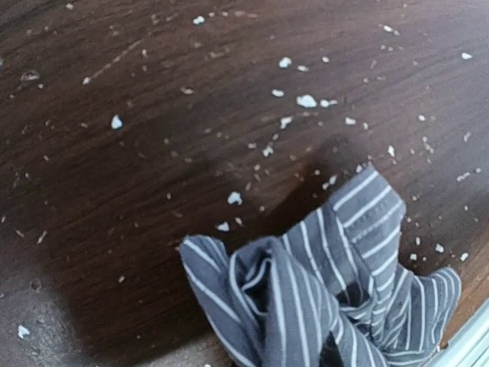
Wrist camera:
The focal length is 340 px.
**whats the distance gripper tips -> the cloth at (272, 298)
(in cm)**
Roughly 2.4 cm.

